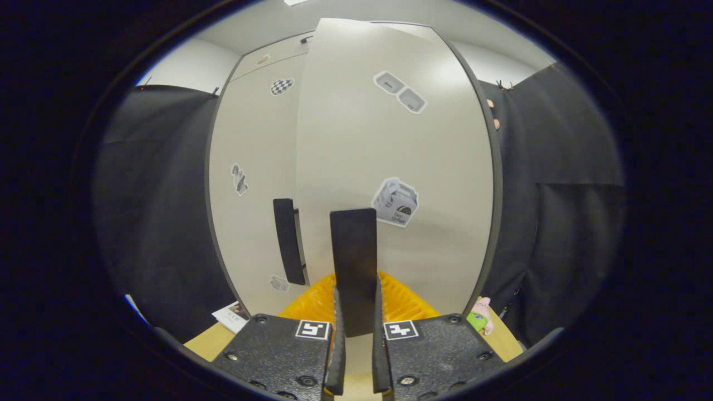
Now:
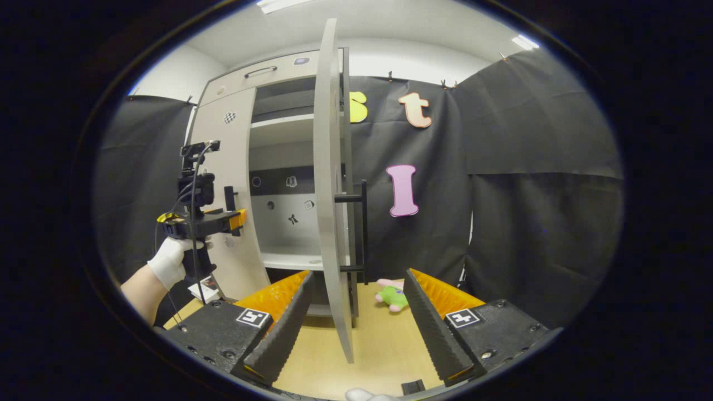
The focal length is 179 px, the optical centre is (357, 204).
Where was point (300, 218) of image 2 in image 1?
hidden
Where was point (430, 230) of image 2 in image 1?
[498, 243]
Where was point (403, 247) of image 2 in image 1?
hidden
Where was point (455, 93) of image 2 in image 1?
[513, 95]
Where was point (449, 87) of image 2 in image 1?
[506, 88]
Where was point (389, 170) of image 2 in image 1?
hidden
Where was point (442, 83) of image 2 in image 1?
[499, 84]
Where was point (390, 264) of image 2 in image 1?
hidden
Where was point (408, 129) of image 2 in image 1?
hidden
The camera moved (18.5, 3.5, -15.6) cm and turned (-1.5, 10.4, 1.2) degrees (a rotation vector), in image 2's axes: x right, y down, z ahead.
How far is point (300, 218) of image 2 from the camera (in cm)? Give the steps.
Same point in image 1: hidden, so can't triangulate
Depth by eye ≈ 75.4 cm
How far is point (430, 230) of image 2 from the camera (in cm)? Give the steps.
Same point in image 1: (498, 243)
Lens distortion: too large to triangulate
Depth by eye ≈ 99.9 cm
